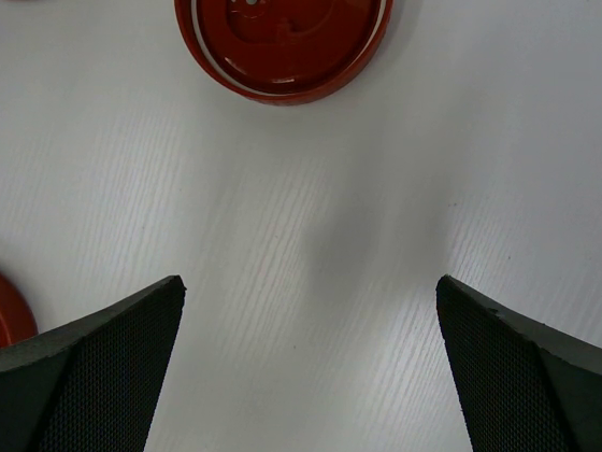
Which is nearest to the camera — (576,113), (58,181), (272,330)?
(576,113)

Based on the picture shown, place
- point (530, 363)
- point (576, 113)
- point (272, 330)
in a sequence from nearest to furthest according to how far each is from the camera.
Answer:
1. point (530, 363)
2. point (576, 113)
3. point (272, 330)

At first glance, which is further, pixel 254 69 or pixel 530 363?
pixel 254 69

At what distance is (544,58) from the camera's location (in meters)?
0.209

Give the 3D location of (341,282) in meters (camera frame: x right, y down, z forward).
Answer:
(0.023, 0.032, 0.239)

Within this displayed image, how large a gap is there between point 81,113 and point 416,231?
0.215m

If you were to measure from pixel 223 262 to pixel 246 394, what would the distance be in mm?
82

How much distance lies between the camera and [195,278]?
0.257 meters

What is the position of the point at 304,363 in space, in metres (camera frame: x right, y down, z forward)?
(0.002, 0.080, 0.247)

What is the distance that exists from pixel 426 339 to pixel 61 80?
0.269m

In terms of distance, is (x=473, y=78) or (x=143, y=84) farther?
(x=143, y=84)

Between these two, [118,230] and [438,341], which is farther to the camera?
[118,230]

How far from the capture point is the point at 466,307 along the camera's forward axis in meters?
0.120

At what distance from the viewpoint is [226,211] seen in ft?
0.820

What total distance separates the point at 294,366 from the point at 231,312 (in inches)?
1.92

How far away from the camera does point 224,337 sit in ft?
0.840

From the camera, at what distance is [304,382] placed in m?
0.248

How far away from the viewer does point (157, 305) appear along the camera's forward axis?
128mm

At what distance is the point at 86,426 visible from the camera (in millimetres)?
89

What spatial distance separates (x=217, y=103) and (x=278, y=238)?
8.6 centimetres

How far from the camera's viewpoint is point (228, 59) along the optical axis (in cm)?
23.4

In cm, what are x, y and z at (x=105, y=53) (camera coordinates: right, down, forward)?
(-11.8, -10.5, 25.8)
